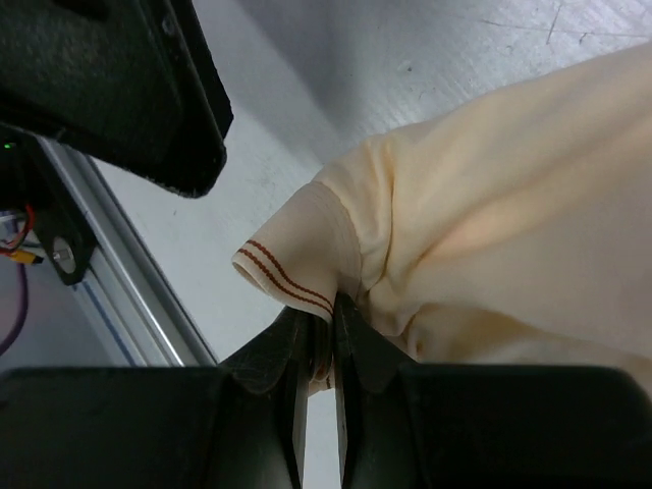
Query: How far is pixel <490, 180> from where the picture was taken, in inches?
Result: 4 in
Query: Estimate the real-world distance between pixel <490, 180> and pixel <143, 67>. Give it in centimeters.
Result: 9 cm
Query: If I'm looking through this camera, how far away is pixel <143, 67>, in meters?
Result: 0.07 m
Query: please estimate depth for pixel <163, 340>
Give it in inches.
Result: 10 in
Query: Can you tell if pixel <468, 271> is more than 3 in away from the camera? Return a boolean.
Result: True
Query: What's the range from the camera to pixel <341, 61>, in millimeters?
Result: 139 mm
